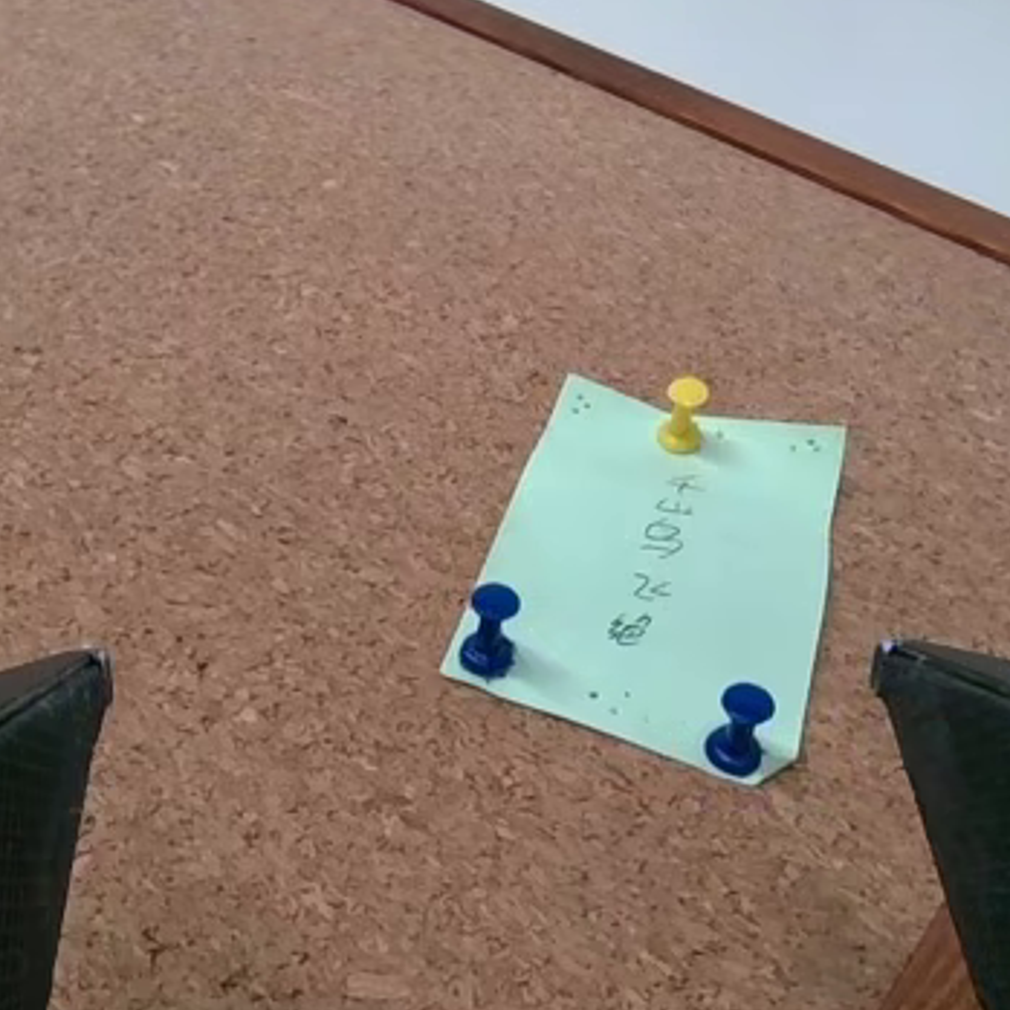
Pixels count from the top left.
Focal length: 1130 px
Since the corkboard near (x=50, y=325) won't move, the green note must go to the left in the image to meet it.
Toward the corkboard near (x=50, y=325), the green note must move in the image in this vertical direction: up.
